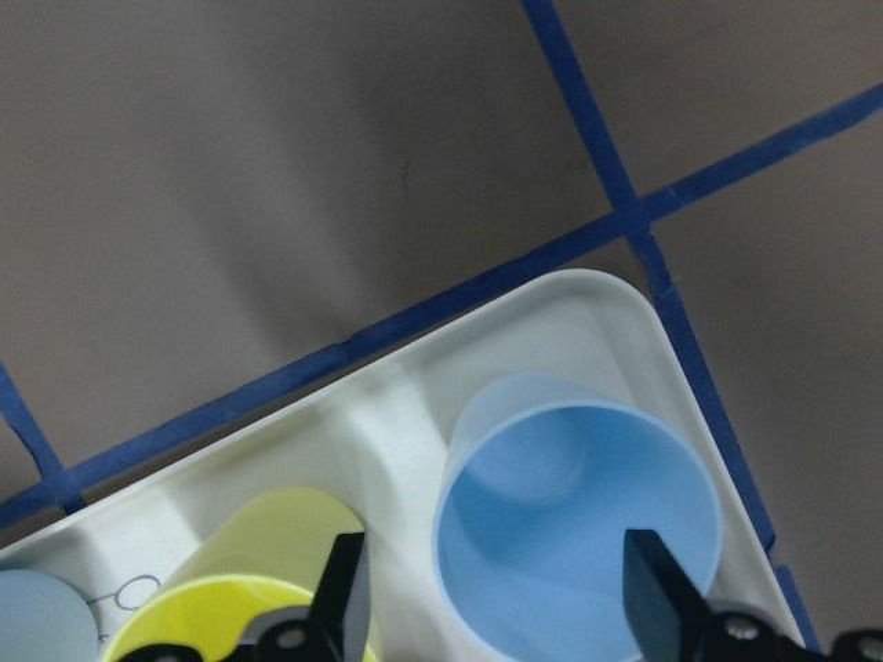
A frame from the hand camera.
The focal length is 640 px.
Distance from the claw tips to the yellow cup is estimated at 0.063 metres.
